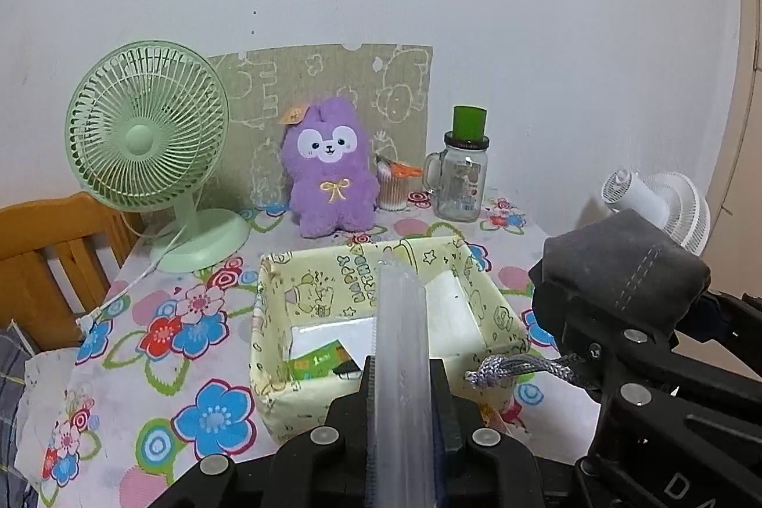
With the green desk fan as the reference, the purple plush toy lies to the right in the picture.
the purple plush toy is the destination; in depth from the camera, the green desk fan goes farther
